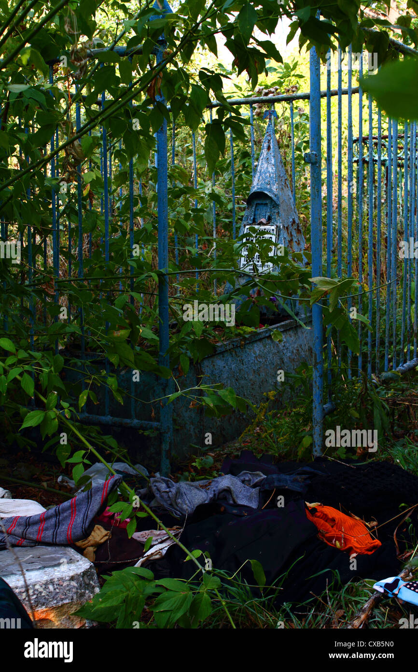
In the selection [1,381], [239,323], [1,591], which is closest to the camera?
[1,591]

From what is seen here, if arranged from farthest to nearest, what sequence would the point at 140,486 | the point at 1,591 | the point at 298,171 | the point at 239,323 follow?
the point at 298,171, the point at 239,323, the point at 140,486, the point at 1,591

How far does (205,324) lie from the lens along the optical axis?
3.41 meters

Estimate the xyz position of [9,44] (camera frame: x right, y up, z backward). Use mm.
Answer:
(-809, 1179, -2133)

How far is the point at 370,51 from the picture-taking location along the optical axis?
178 cm

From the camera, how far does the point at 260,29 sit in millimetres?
1688

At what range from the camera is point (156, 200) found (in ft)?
10.4

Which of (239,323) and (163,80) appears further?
(239,323)

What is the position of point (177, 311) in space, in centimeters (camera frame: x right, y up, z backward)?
(-18, 14, -303)

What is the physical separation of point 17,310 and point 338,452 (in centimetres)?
193

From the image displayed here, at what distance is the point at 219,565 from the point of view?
2.06 metres

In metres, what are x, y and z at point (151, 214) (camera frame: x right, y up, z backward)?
(-0.33, 0.69, -3.02)

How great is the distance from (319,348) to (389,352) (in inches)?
57.6

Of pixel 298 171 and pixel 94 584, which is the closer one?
pixel 94 584

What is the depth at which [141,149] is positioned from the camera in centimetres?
212

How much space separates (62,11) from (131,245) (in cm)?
119

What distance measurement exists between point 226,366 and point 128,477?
3.24 ft

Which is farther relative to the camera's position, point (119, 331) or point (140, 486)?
point (140, 486)

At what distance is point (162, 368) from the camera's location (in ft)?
7.93

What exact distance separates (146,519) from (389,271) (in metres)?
2.45

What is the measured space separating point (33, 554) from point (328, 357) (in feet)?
6.09

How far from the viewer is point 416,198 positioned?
4.22 meters

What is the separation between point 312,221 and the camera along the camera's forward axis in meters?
3.05
